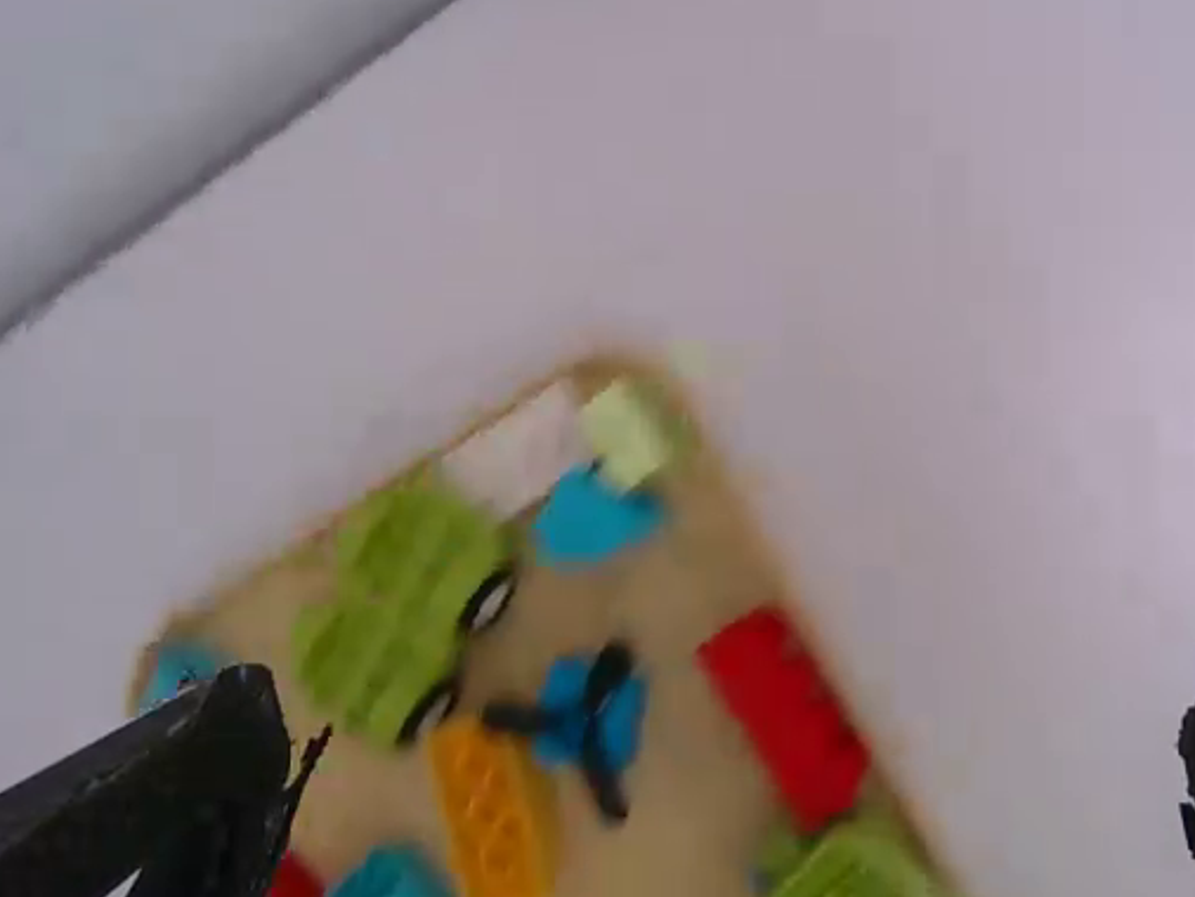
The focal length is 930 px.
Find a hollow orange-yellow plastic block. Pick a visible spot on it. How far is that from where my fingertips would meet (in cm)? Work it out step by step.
Where the fingertips would meet: at (731, 721), depth ≈ 9.5 cm
Hollow orange-yellow plastic block: at (494, 789), depth ≈ 31.4 cm
Ahead = object depth - fingertip depth = 31.4 - 9.5 = 21.9 cm
Right of the fingertips ≈ -8.0 cm
Down from the fingertips ≈ 10.3 cm
Total distance = sqrt(ahead^2 + right^2 + down^2) = sqrt(21.9^2 + (-8.0)^2 + 10.3^2) = 25.5 cm
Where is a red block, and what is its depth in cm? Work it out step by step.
Position in the image: (766, 678)
Edge pixels: (734, 625), (847, 810)
Size in pixels = sqrt((847 - 734)^2 + (810 - 625)^2) = 217 px
Real size ≈ 6.5 cm
Depth = focal length * real size / size in pixels = 930 * 6.5 / 217 = 27.9 cm
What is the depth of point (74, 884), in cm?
6.6
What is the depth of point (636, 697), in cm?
32.2
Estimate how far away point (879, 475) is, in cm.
31.4
